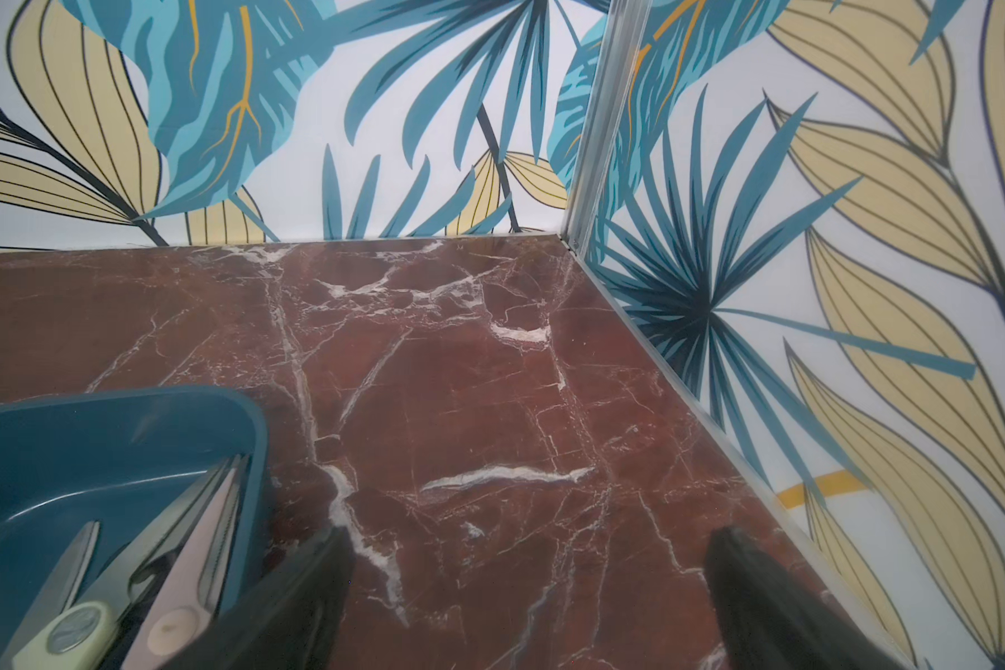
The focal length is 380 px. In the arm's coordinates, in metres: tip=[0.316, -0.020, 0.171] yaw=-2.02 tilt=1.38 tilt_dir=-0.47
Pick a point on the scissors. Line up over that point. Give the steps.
Scissors: at (80, 647)
Where the gripper would land: below the picture
Offset right in the picture ≈ -0.173 m
Offset up in the picture ≈ 0.002 m
Picture right, in the arm's axes = (cos(yaw), sin(yaw)) = (cos(-2.02), sin(-2.02)) = (-0.434, -0.901)
Picture up, in the arm's axes = (-sin(yaw), cos(yaw)) = (0.901, -0.434)
Move = offset right × picture right + offset up × picture up = -0.173 × (-0.434, -0.901) + 0.002 × (0.901, -0.434) = (0.077, 0.155) m
Target = tip + move = (0.316, -0.020) + (0.077, 0.155) = (0.393, 0.135) m
Length of the move = √(0.077² + 0.155²) = 0.173 m
Already lined up (within 0.02 m)? 0.173 ≥ 0.02, so no
